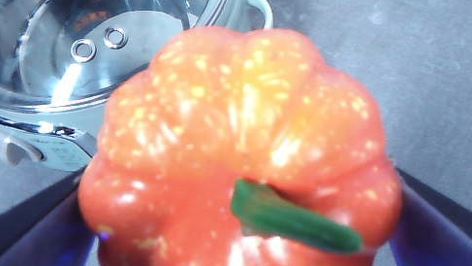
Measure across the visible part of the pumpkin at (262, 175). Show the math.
Actual size ≈ 6.9 cm
Endpoints: (83, 175), (397, 175)
Size in the image = 397 − 83 = 314 px
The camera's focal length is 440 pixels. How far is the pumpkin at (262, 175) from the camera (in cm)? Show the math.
Depth = focal length × actual size / size in the image = 440 × 6.9 / 314 = 9.7 cm
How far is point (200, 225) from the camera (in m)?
0.089
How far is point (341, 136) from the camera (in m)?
0.090
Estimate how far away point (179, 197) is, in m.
0.088
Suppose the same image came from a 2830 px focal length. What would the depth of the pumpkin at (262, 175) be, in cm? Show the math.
Depth = focal length × actual size / size in the image = 2830 × 6.9 / 314 = 62.2 cm
